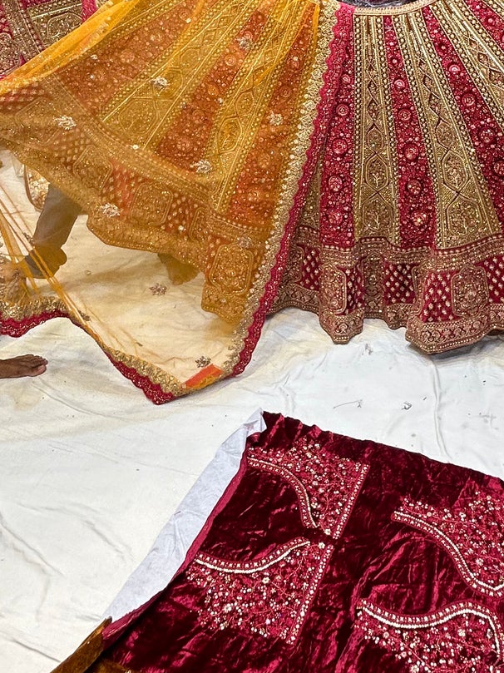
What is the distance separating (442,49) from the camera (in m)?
1.46

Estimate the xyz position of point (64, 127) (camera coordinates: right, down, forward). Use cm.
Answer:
(-45, -51, 154)

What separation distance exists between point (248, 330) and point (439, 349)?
0.53m

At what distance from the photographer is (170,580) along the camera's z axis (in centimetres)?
145

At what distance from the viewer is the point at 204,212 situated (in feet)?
5.67

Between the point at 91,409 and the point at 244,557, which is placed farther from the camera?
the point at 91,409

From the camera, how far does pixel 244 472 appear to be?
162 cm

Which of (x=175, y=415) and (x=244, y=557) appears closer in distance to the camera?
(x=244, y=557)

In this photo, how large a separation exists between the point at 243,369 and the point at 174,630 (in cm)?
67

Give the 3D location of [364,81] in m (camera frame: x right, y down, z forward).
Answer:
(0.29, -0.67, 1.56)

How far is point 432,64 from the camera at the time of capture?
1.49m

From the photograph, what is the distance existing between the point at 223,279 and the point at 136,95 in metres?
0.54

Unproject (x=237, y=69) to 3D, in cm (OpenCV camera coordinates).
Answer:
(-5, -68, 156)

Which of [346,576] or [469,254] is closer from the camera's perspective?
[346,576]

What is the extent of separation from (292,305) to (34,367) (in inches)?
28.5

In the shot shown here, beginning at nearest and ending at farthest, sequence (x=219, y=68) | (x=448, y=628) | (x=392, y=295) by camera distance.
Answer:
(x=448, y=628)
(x=219, y=68)
(x=392, y=295)

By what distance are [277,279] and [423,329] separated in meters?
0.43

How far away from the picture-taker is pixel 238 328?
185 cm

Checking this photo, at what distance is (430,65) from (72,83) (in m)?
0.89

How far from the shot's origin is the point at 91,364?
2.01 m

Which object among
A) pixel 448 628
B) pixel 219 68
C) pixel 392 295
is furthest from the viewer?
pixel 392 295

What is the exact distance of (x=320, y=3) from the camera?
151 cm

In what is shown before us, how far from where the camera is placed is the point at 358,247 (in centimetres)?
180
